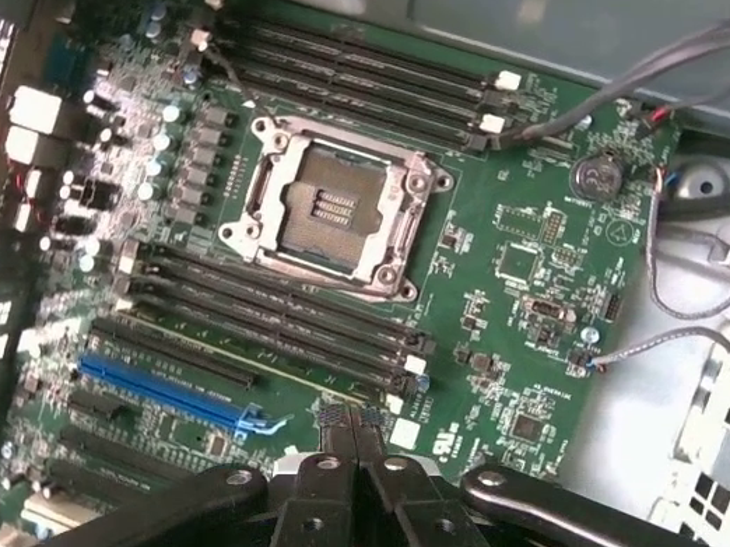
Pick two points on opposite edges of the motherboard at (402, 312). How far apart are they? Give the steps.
Actual size ≈ 28.4 cm
Edges: (37, 242), (600, 351)
Size in pixels = √((600 - 37)² + (351 - 242)²) = 573 px
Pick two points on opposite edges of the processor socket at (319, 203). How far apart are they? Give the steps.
Actual size ≈ 8.4 cm
Edges: (251, 183), (416, 233)
Size in pixels = √((416 - 251)² + (233 - 183)²) = 172 px
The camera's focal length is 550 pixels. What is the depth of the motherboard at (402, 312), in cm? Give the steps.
Depth = focal length × actual size / size in pixels = 550 × 28.4 / 573 = 27.3 cm
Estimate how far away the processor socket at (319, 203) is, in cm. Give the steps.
Depth = focal length × actual size / size in pixels = 550 × 8.4 / 172 = 26.9 cm
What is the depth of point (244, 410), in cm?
27.8
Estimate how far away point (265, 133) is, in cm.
27.6
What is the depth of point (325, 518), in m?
0.083
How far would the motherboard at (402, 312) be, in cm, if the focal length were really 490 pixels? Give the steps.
Depth = focal length × actual size / size in pixels = 490 × 28.4 / 573 = 24.3 cm
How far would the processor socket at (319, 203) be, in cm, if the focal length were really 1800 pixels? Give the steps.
Depth = focal length × actual size / size in pixels = 1800 × 8.4 / 172 = 87.9 cm
